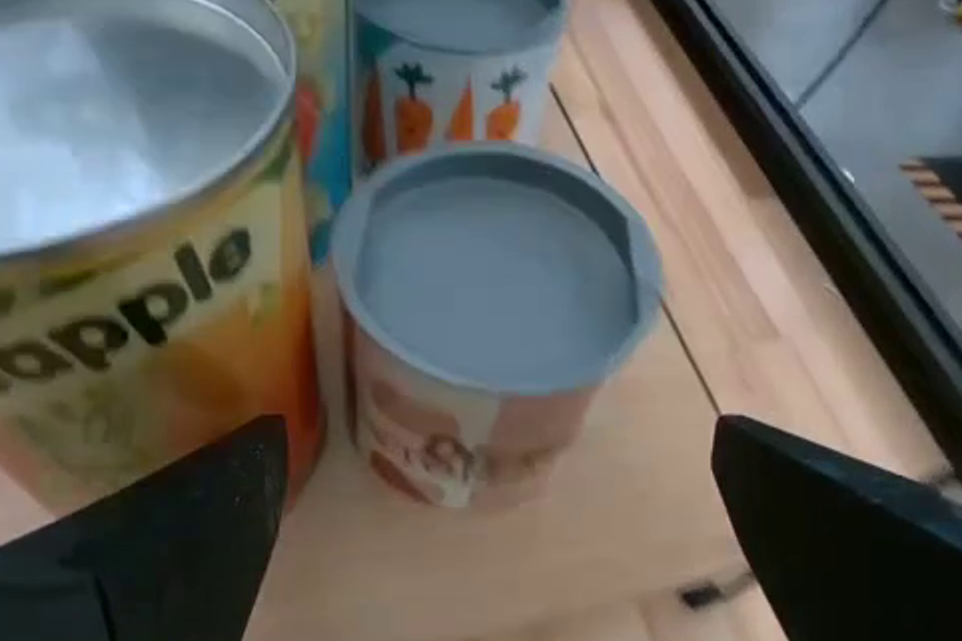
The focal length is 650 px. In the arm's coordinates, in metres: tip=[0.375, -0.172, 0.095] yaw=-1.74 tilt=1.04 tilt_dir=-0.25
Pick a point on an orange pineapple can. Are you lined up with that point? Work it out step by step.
Orange pineapple can: at (62, 230)
Going straight down, the gripper lands at: (467, 550)
Offset right in the picture ≈ -0.060 m
Offset up in the picture ≈ 0.000 m
Picture right, in the arm's axes = (cos(yaw), sin(yaw)) = (cos(-1.74), sin(-1.74)) = (-0.168, -0.986)
Picture up, in the arm's axes = (-sin(yaw), cos(yaw)) = (0.986, -0.168)
Move = offset right × picture right + offset up × picture up = -0.060 × (-0.168, -0.986) + 0.000 × (0.986, -0.168) = (0.010, 0.059) m
New position = tip + move = (0.375, -0.172) + (0.010, 0.059) = (0.385, -0.113) m
Distance to move = √(0.010² + 0.059²) = 0.060 m
Lined up (within 0.02 m)? 0.060 ≥ 0.02, so no
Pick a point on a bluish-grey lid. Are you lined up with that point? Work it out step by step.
Bluish-grey lid: at (497, 260)
Going straight down, the gripper lands at: (467, 550)
Offset right in the picture ≈ -0.001 m
Offset up in the picture ≈ 0.041 m
Picture right, in the arm's axes = (cos(yaw), sin(yaw)) = (cos(-1.74), sin(-1.74)) = (-0.168, -0.986)
Picture up, in the arm's axes = (-sin(yaw), cos(yaw)) = (0.986, -0.168)
Move = offset right × picture right + offset up × picture up = -0.001 × (-0.168, -0.986) + 0.041 × (0.986, -0.168) = (0.041, -0.006) m
New position = tip + move = (0.375, -0.172) + (0.041, -0.006) = (0.416, -0.178) m
Distance to move = √(0.041² + (-0.006)²) = 0.041 m
Lined up (within 0.02 m)? 0.041 ≥ 0.02, so no
